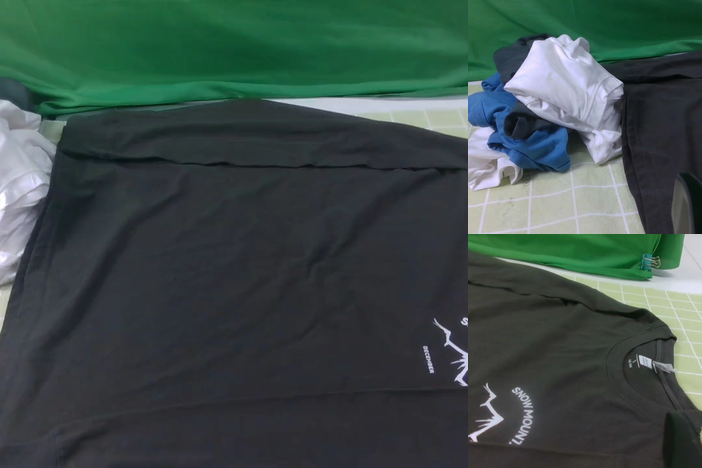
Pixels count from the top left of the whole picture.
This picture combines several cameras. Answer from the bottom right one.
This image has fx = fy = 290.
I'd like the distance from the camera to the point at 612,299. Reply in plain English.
Measured from the camera, the point at 612,299 is 52 cm away.

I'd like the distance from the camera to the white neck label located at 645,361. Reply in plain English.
Measured from the camera, the white neck label located at 645,361 is 36 cm away.

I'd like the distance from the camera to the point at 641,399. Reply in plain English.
Measured from the camera, the point at 641,399 is 32 cm away.

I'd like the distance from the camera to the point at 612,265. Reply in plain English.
Measured from the camera, the point at 612,265 is 64 cm away.

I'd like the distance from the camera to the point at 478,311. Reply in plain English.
Measured from the camera, the point at 478,311 is 44 cm away.

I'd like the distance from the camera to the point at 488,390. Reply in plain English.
Measured from the camera, the point at 488,390 is 32 cm away.

